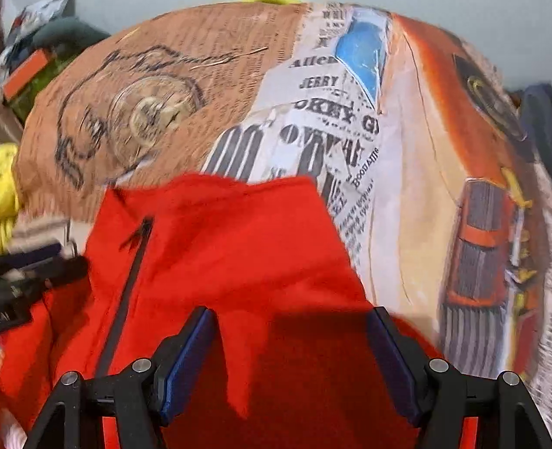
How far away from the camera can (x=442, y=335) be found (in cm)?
12.8

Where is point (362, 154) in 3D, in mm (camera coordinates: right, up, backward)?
(60, 49, -175)

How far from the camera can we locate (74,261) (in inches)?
5.86

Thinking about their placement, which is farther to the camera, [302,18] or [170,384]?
[302,18]

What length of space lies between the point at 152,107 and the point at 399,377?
333 mm

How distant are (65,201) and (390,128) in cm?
39.4

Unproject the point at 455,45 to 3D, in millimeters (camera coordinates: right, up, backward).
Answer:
(255, 271, -259)

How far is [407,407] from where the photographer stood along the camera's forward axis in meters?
0.06

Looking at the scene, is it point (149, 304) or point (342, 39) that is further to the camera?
point (342, 39)

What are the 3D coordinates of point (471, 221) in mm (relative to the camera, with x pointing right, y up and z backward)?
(152, 6, -167)

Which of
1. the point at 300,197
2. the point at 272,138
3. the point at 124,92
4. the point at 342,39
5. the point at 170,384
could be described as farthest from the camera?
the point at 124,92

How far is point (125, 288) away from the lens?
12.5cm

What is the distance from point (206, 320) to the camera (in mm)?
99

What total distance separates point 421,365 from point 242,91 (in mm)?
244

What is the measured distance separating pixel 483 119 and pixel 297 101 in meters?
0.21

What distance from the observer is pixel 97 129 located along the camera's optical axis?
0.27 m

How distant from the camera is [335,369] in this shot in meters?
0.10

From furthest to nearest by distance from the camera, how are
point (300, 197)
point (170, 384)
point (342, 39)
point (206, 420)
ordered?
point (342, 39), point (300, 197), point (206, 420), point (170, 384)

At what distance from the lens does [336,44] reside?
0.694 ft

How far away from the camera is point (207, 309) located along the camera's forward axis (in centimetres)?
10.3

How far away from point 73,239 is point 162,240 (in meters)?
0.27

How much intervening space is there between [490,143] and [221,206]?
26.4cm

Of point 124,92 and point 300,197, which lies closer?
point 300,197
